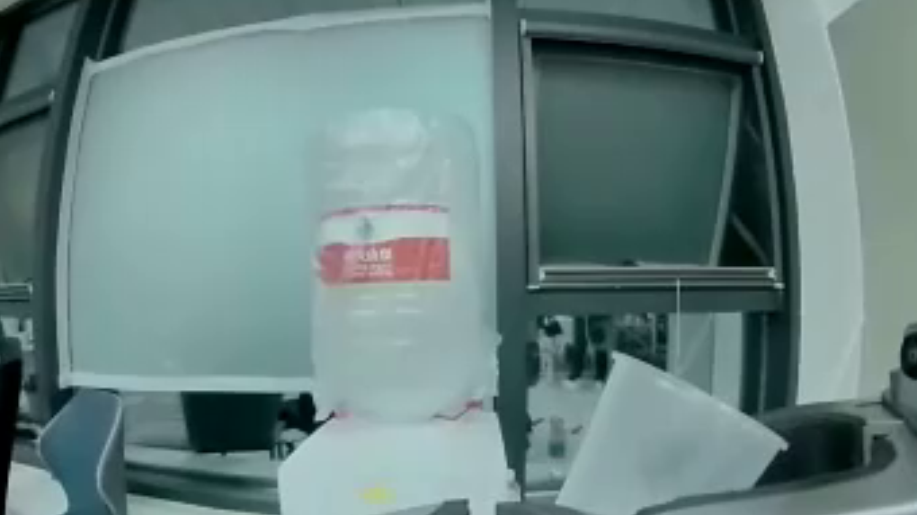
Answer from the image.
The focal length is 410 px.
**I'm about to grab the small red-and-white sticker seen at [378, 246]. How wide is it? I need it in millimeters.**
Approximately 94 mm.

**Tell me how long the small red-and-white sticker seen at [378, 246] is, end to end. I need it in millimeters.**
About 175 mm, I think.

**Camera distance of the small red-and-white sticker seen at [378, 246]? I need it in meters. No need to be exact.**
Roughly 0.51 m from the viewpoint.

